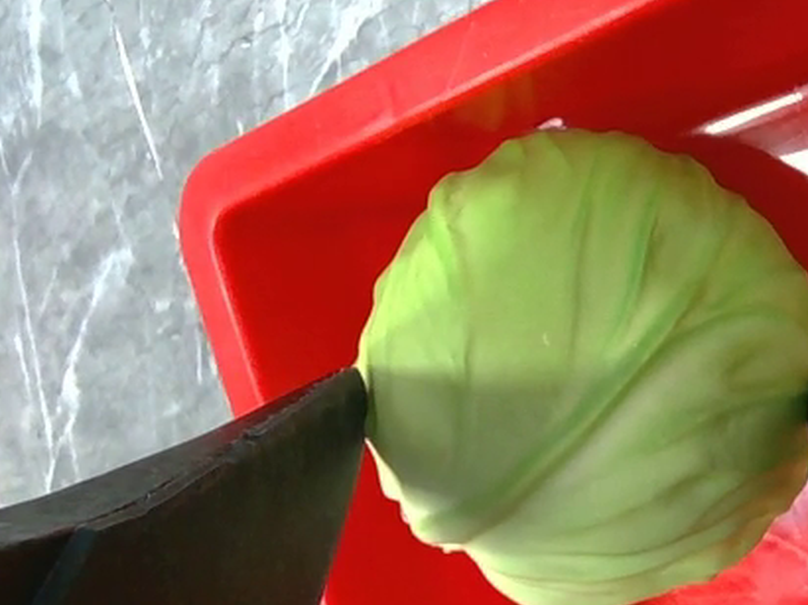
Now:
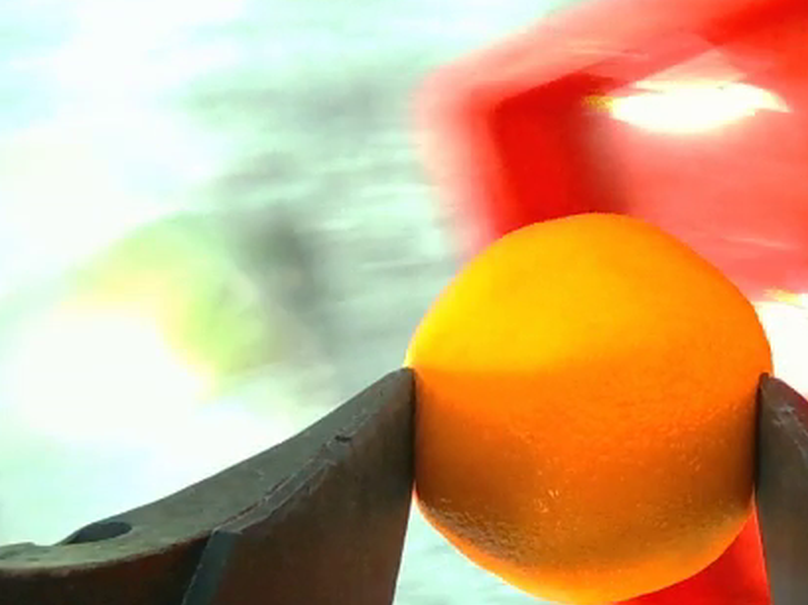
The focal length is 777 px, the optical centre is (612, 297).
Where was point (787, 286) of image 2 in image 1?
hidden
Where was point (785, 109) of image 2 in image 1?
hidden
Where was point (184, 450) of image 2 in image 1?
hidden
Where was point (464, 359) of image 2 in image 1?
moved
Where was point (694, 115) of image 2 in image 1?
hidden
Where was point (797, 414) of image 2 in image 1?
on the gripper
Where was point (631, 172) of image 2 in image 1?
hidden
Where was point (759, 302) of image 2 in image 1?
hidden
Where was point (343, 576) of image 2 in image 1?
on the gripper
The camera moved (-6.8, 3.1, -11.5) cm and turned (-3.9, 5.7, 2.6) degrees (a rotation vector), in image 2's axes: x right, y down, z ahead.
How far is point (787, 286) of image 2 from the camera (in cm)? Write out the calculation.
Same point in image 1: hidden, so can't triangulate
Depth ~ 33.0 cm
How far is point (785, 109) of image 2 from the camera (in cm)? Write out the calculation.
Same point in image 1: hidden, so can't triangulate
Depth ~ 31.2 cm
